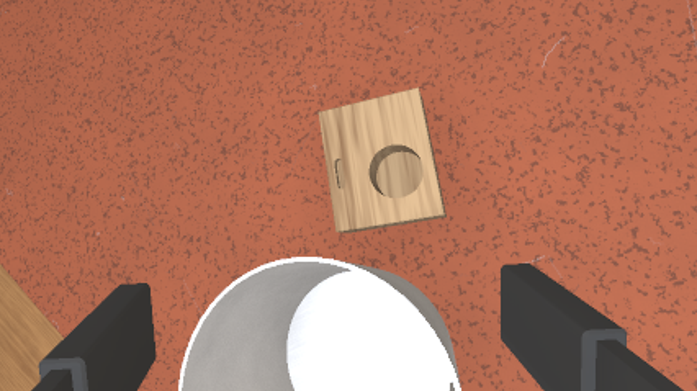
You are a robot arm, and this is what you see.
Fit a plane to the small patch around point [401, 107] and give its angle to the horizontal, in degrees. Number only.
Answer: 0
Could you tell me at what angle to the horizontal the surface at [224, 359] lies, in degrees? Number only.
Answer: 85
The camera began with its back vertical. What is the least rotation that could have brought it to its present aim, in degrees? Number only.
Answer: 74
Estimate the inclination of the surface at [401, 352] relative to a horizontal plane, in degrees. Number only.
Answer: 0
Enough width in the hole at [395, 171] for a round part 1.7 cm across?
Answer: Yes.
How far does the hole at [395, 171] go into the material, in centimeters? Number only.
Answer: 2.1
